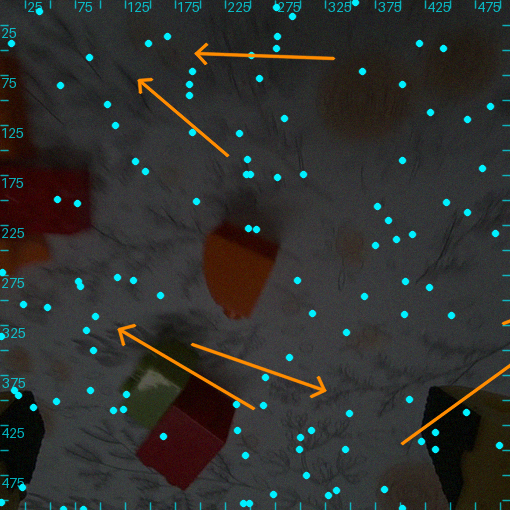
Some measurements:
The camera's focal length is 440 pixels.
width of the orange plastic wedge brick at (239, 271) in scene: 2.9 centimetres
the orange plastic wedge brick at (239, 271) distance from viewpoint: 18.5 centimetres
